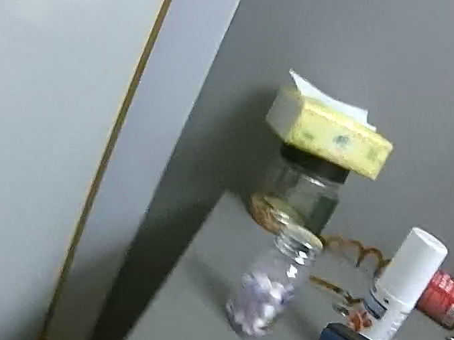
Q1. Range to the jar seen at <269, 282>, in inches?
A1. 13.9 inches

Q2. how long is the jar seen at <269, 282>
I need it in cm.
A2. 9.2 centimeters

